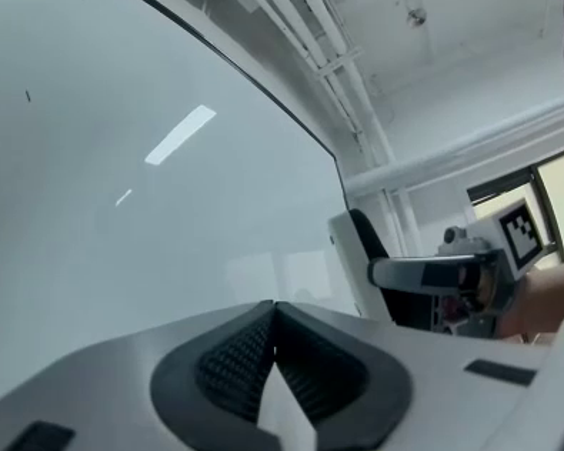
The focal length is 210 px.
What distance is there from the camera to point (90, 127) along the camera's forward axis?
5.30 inches

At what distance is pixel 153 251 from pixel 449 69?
3.17m

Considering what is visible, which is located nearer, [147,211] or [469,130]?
[147,211]

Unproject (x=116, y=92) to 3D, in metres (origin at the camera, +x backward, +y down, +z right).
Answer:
(-0.155, -0.128, -0.166)

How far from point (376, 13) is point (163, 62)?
2.39m

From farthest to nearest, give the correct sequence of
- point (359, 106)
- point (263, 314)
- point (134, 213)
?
1. point (359, 106)
2. point (134, 213)
3. point (263, 314)

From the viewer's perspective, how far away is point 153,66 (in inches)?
7.70

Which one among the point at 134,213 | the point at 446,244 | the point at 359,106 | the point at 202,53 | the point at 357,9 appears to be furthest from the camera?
the point at 359,106

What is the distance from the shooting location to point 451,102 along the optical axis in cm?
174.6

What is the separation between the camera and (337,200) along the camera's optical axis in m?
0.66

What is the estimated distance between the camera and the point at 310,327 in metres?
0.09

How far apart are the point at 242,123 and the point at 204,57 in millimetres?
133

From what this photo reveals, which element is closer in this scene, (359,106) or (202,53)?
(202,53)

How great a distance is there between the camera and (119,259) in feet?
0.48

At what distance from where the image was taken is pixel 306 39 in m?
1.14

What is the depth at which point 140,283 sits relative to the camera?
156 millimetres

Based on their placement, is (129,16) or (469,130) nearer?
(129,16)

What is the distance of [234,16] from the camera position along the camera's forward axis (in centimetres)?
108.0

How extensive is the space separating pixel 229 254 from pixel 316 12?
1581mm

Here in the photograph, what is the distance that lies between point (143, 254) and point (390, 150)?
2116 millimetres

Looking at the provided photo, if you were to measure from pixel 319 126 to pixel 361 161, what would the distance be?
68.9 centimetres

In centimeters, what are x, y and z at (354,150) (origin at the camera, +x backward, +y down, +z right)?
(-235.4, -86.4, 86.1)

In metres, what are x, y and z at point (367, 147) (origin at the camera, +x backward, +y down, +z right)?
(-2.182, -0.839, 0.952)
